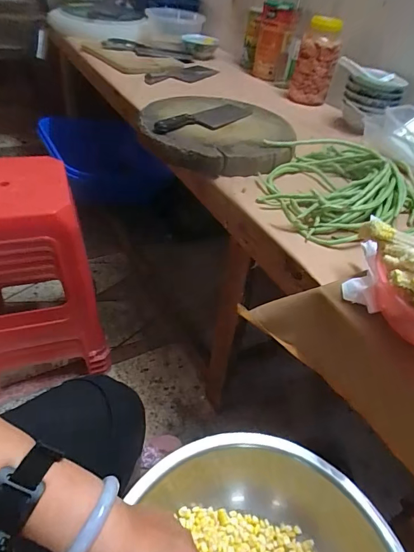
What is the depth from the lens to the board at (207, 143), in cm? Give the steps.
Opposite edges: (138, 123), (296, 137)
True span parallel to the image plane ≈ 36.8 cm
Apparent span = √((296 - 138)² + (137 - 123)²) = 159 px
Focal length ≈ 380 px
Depth = focal length × true span / apparent span = 380 × 36.8 / 159 = 87.9 cm
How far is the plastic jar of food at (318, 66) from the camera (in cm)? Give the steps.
Opposite edges: (329, 16), (304, 105)
True span parallel to the image plane ≈ 27.9 cm
Apparent span = √((329 - 304)² + (105 - 16)²) = 92 px
Depth = focal length × true span / apparent span = 380 × 27.9 / 92 = 115.2 cm
